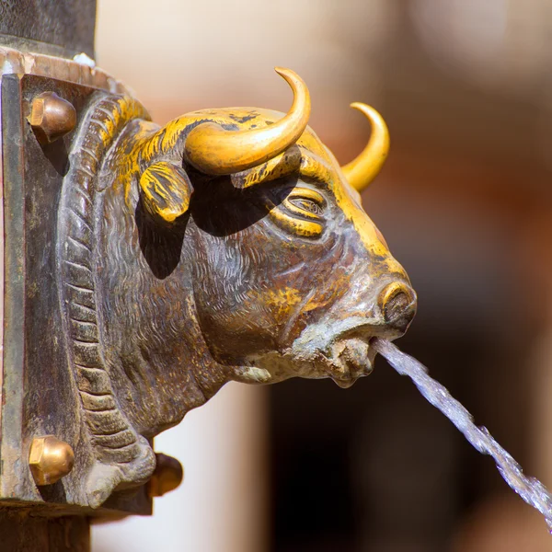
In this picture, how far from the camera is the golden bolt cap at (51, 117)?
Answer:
74.8 centimetres
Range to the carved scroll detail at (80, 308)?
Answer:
76.9 centimetres
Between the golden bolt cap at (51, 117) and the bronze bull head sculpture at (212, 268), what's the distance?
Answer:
10.9 centimetres
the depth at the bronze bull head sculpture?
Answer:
76.2 centimetres
